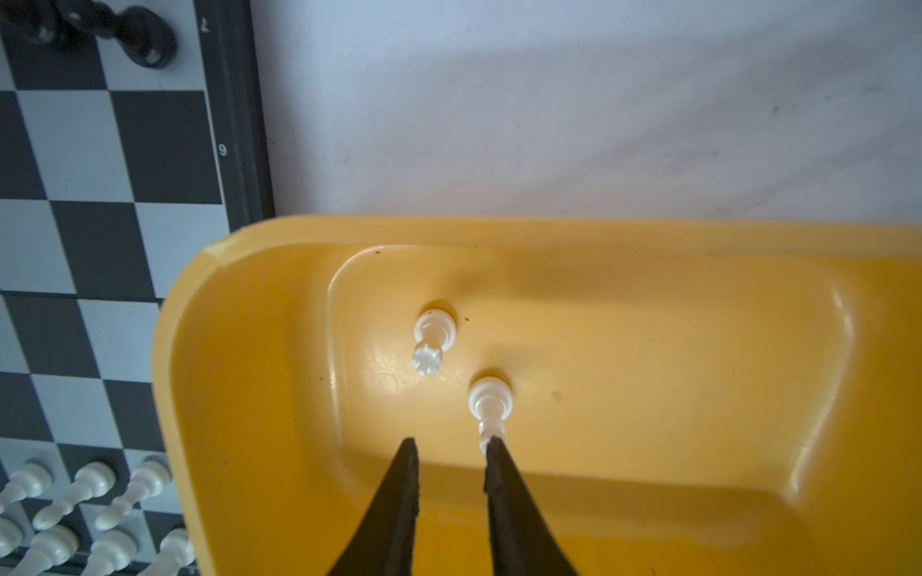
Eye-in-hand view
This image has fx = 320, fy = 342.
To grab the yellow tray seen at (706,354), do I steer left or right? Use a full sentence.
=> The side of the gripper that the yellow tray seen at (706,354) is on is the right.
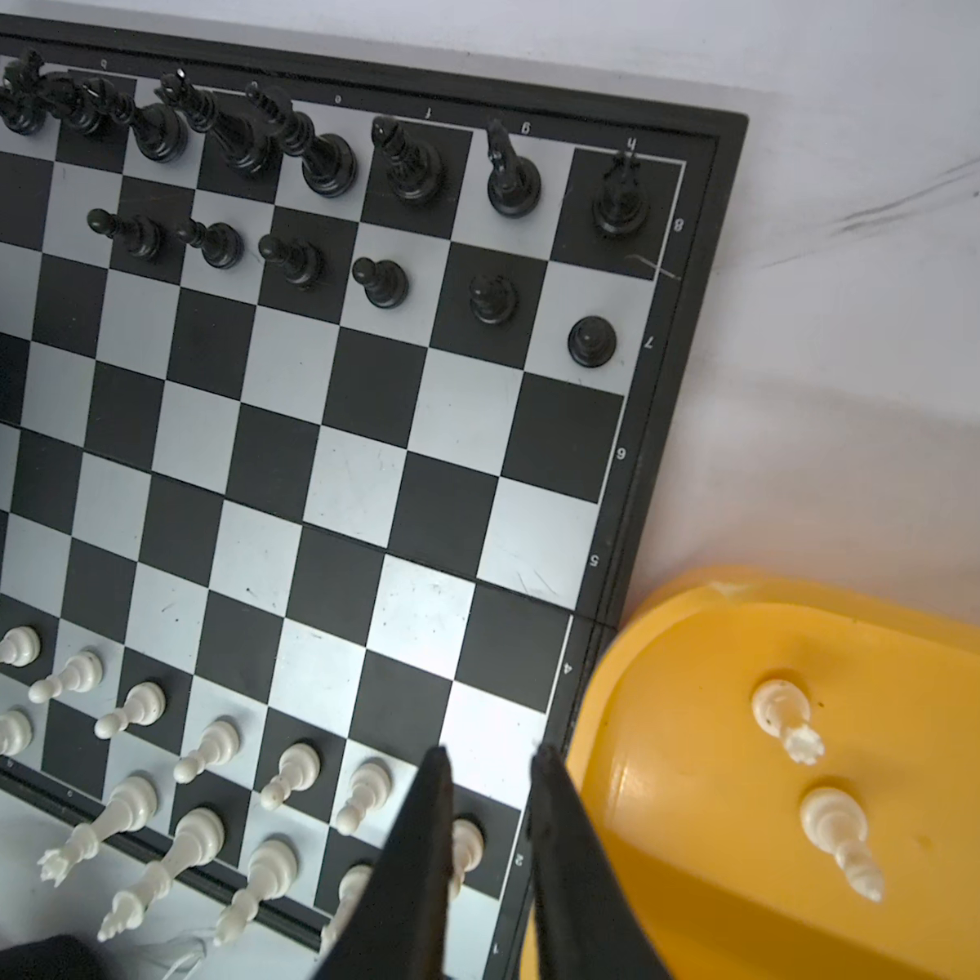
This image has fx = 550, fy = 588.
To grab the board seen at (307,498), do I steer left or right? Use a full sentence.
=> The side of the gripper that the board seen at (307,498) is on is the left.
